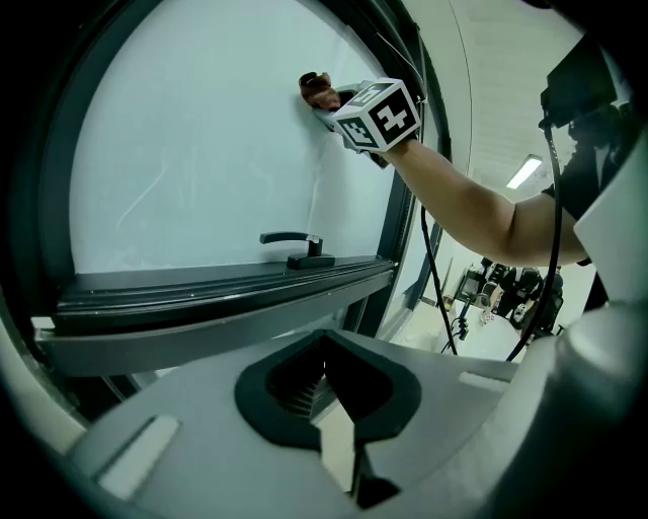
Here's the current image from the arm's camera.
The image puts point (x=276, y=170) at a depth of 238 mm.
Between point (x=455, y=297) and point (x=231, y=243), the one that lies farther from the camera is point (x=455, y=297).
Between point (x=276, y=170) and point (x=455, y=297), the distance is 3726 mm.
Point (x=371, y=283) lies at roughly 484 mm from the camera.
